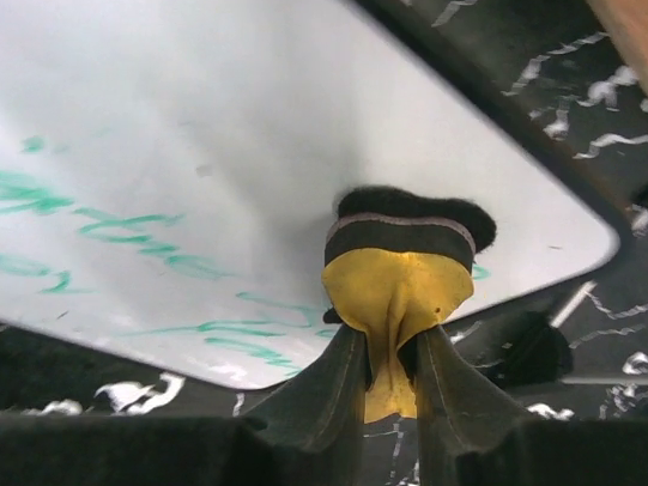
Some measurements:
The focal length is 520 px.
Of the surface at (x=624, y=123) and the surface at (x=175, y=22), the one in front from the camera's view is the surface at (x=175, y=22).
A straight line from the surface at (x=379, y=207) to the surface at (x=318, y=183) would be 17 millimetres long.
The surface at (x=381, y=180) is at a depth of 125 millimetres.
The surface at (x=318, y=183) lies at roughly 130 millimetres from the camera.
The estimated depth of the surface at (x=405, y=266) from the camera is 121 millimetres.
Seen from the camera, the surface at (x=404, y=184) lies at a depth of 125 millimetres.
